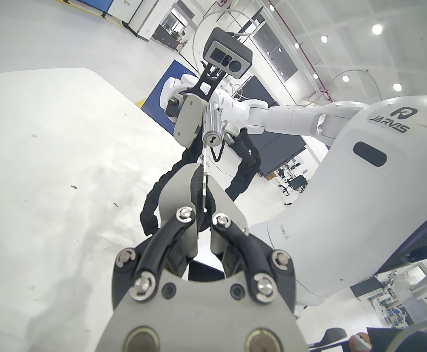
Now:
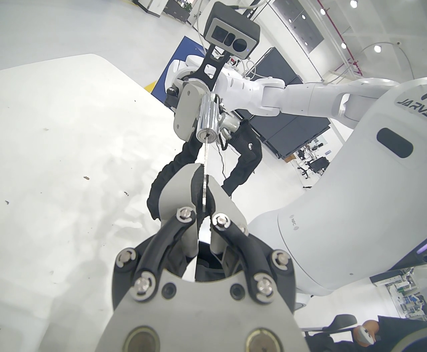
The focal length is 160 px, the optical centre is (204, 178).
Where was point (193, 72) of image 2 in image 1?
[190, 88]
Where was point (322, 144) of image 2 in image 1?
[299, 163]
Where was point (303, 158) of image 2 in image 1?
[282, 177]
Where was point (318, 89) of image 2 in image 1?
[298, 110]
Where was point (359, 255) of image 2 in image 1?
[347, 259]
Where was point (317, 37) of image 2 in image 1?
[292, 68]
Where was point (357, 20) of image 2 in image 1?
[327, 53]
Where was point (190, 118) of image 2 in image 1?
[193, 126]
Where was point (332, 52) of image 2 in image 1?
[305, 81]
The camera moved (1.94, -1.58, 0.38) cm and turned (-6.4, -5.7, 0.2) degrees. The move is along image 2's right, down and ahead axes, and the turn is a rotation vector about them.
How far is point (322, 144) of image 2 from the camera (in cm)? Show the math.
In image 1: (299, 163)
Lens distortion: too large to triangulate
Depth by eye ≈ 484.4 cm
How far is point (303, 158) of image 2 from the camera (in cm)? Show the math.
In image 1: (282, 177)
Lens distortion: small
Corrected for the turn = (282, 177) rotated by (6.4, 5.7, -0.2) degrees = (303, 158)
Shift in x = 303 - 303 = 0 px, too small to triangulate
Depth by eye ≈ 521.7 cm
